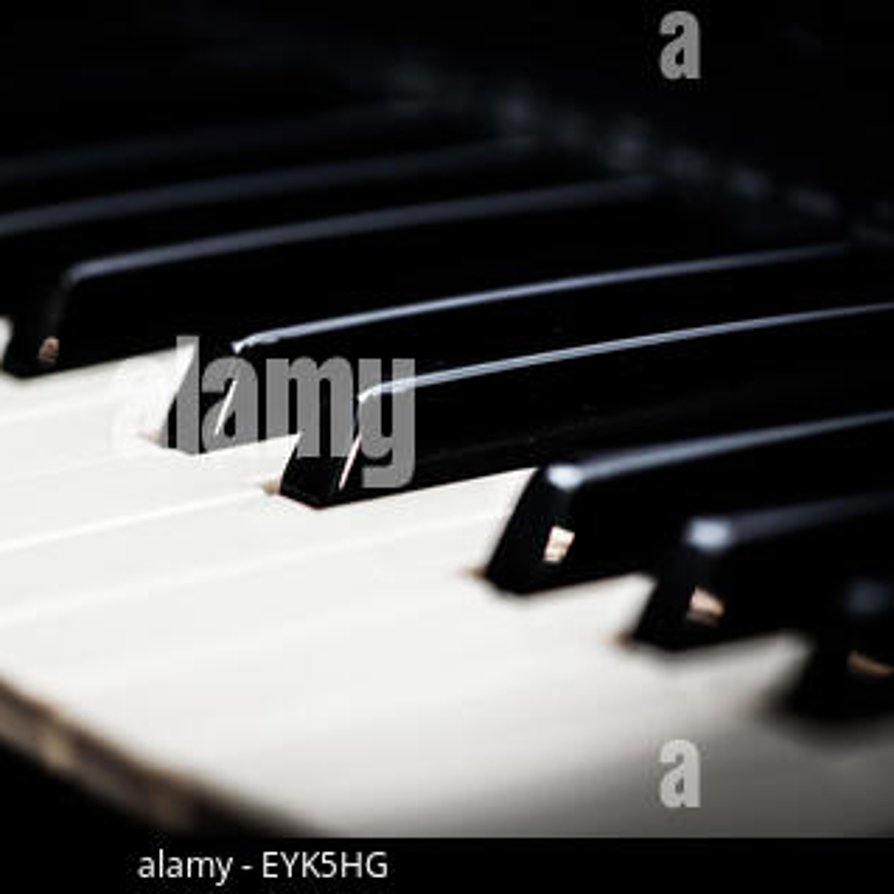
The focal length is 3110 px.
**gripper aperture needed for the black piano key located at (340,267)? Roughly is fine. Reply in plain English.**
I'd put it at 9 millimeters.

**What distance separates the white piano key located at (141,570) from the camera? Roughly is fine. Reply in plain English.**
That's 250 millimeters.

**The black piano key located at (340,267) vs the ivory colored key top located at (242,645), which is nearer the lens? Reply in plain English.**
The closer one is the ivory colored key top.

